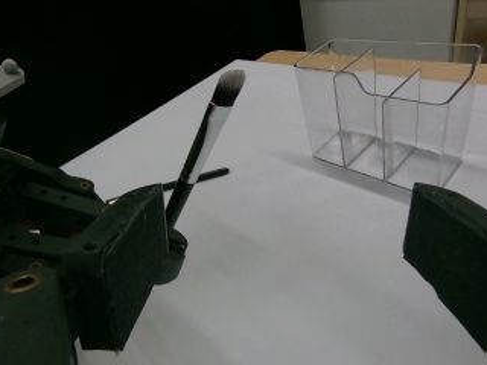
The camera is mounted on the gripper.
the holder width across:
131 mm
depth at the holder:
248 mm
the makeup brush at 232,79 distance from the holder at 388,119:
175 mm
